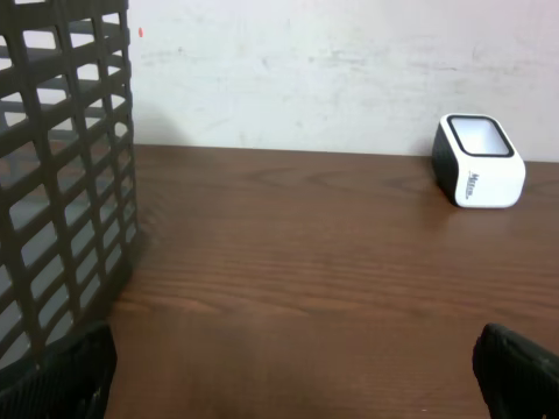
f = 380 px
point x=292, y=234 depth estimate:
41 cm
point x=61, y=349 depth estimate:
8 cm
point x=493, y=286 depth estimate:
35 cm
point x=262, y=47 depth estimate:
52 cm
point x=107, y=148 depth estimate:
27 cm
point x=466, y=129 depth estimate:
48 cm
